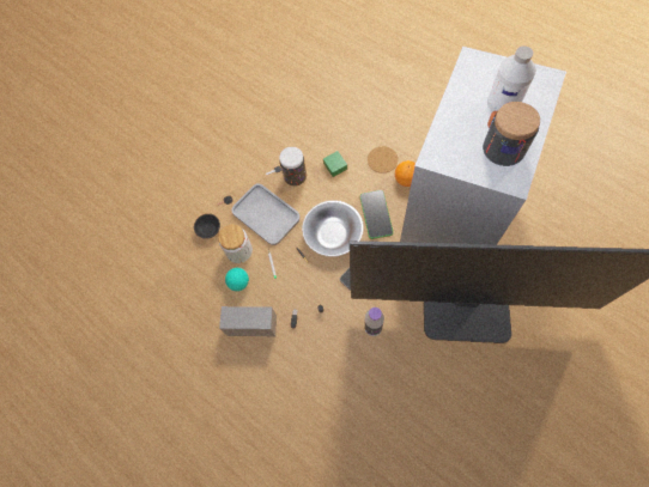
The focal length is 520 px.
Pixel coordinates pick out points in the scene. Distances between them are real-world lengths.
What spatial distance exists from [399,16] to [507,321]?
1100 mm

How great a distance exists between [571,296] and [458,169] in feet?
1.470

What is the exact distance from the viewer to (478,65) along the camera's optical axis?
3.721 feet

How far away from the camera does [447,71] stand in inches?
67.32

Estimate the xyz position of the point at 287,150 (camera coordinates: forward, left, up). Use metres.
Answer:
(1.494, 0.106, 0.270)

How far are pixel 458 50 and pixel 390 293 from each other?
3.023ft

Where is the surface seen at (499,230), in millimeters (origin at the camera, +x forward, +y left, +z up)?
(1150, -378, 29)

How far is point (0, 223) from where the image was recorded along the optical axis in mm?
1590

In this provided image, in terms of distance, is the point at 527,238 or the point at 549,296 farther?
the point at 527,238

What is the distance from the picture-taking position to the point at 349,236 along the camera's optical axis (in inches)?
59.11

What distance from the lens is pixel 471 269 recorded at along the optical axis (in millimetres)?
1107

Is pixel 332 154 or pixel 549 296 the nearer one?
pixel 549 296

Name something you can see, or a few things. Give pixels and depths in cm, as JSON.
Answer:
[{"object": "jar", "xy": [511, 133], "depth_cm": 94.3}, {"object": "bowl", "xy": [206, 226], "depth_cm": 154.0}, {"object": "phone", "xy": [376, 214], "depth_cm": 151.9}, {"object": "ball", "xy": [236, 279], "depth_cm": 140.7}]

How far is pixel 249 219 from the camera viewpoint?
5.060ft

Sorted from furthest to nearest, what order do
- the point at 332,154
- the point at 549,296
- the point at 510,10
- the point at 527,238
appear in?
the point at 510,10 > the point at 332,154 > the point at 527,238 > the point at 549,296

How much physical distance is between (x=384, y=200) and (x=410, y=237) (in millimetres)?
209

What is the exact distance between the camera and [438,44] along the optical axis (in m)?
1.753

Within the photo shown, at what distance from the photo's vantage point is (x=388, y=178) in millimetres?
1571
